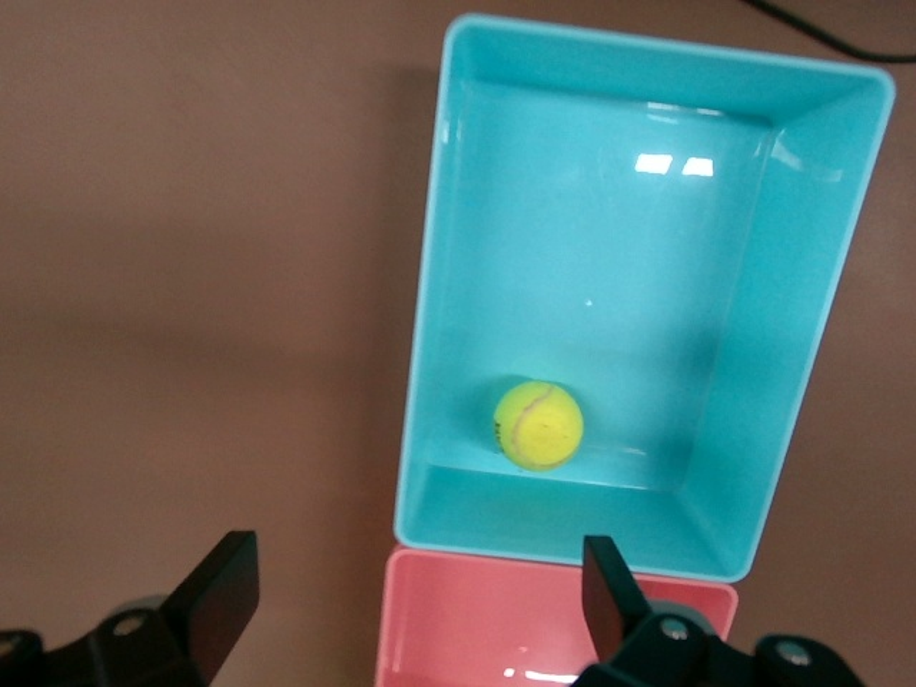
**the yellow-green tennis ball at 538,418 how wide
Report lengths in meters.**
Probably around 0.064 m.

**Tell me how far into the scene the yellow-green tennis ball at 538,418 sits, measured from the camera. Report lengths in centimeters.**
Somewhere near 38.7 cm.

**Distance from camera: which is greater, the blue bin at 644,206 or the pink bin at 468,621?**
Farther: the pink bin

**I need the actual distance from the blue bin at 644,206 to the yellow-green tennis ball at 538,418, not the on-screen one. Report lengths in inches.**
Roughly 6.9 in.

